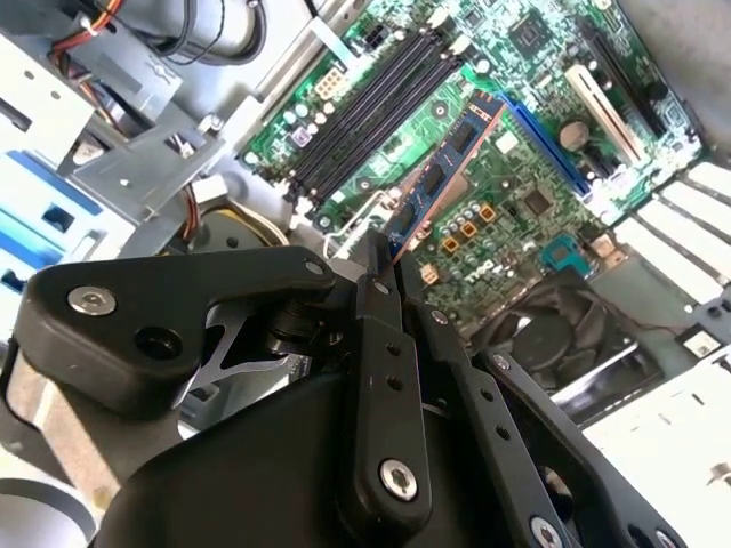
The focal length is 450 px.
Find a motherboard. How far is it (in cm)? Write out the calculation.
Location: (592, 131)
Edge pixels: (353, 24), (612, 253)
Size in the image = √((612 - 353)² + (253 - 24)²) = 346 px
True size ≈ 24.8 cm
Depth = focal length · true size / size in the image = 450 · 24.8 / 346 = 32.3 cm
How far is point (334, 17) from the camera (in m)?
0.295
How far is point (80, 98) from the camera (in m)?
0.173
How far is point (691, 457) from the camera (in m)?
0.518
